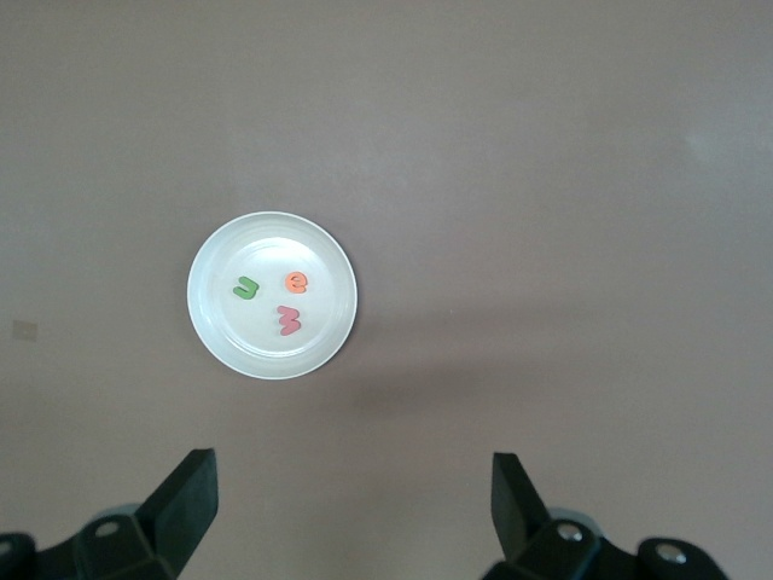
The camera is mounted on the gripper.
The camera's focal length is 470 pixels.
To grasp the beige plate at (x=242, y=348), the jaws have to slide left.
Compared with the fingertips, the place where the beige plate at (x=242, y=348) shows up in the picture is higher.
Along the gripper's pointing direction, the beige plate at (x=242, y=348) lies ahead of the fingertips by 40.4 cm.
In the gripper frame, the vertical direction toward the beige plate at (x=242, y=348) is down.
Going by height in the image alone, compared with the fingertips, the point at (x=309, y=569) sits lower.
